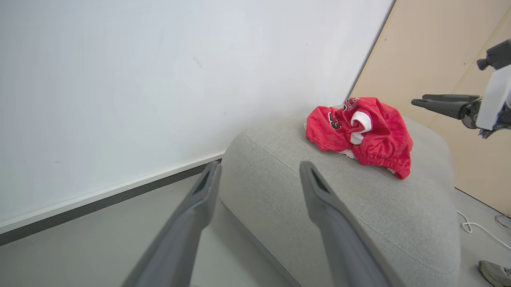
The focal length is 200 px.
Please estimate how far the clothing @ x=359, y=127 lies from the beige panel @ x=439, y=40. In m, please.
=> 1.279 meters
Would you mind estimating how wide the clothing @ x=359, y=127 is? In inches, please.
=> 5.6 inches
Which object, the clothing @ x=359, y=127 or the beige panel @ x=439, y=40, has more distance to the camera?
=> the beige panel
